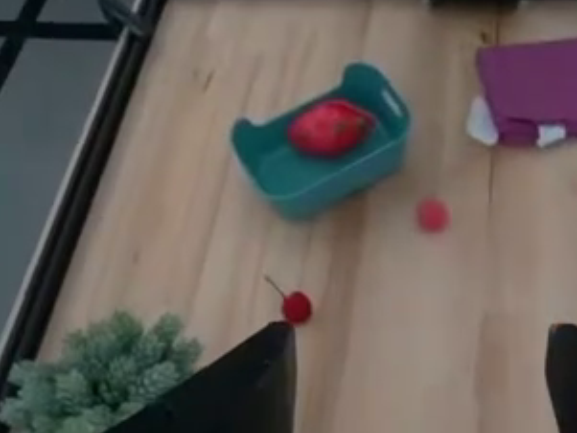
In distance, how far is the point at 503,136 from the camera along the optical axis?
0.572 m

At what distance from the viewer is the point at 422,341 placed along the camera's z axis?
1.643ft

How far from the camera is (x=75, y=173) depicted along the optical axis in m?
0.643

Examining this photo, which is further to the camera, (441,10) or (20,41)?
(20,41)

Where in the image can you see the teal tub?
[323,167]

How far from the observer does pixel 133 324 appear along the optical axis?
0.433 meters

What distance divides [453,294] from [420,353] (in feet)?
0.196

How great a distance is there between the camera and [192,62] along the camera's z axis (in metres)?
0.709

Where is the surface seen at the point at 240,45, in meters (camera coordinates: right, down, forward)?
(-0.050, -0.189, 0.708)

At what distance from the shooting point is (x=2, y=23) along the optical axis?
2124 mm

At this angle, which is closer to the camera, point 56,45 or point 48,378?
point 48,378

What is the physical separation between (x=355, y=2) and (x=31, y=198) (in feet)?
4.219

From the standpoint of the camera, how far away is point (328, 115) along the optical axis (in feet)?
1.924

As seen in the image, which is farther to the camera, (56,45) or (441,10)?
(56,45)

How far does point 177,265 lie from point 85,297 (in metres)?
0.087

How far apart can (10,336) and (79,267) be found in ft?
0.278

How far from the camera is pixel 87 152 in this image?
65.4 cm

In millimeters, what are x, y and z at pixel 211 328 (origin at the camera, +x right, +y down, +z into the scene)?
(-64, 97, 544)
